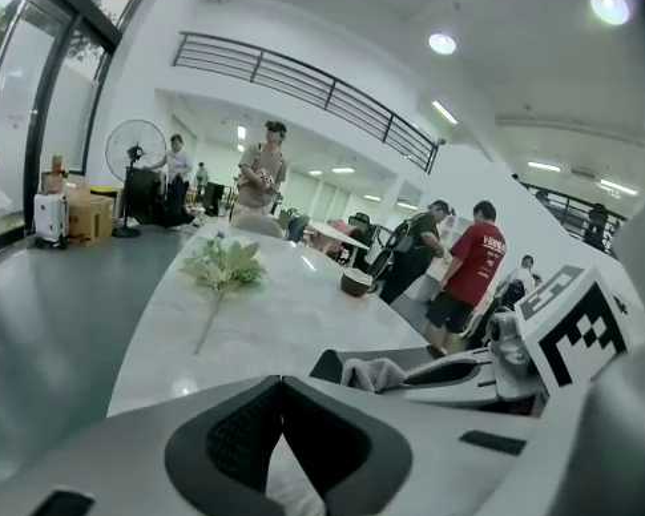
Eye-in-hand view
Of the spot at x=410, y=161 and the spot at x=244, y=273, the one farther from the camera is the spot at x=410, y=161.
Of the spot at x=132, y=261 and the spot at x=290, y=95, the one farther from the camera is the spot at x=290, y=95.
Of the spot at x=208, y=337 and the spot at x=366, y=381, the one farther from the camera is the spot at x=208, y=337.
